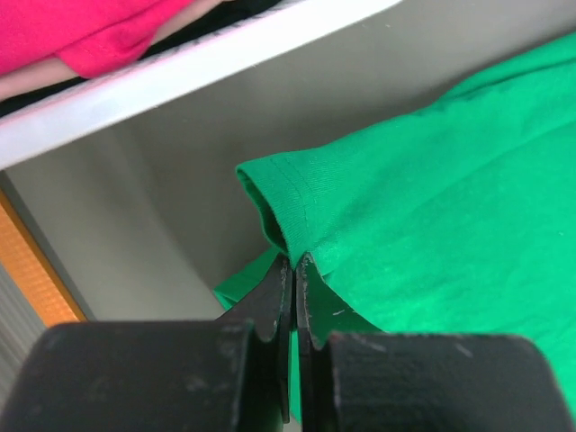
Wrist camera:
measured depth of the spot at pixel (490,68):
24 cm
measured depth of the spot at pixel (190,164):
24 cm
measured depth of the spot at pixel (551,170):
27 cm
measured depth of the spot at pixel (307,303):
9 cm
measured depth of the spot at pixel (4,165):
13 cm
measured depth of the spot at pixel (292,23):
13 cm
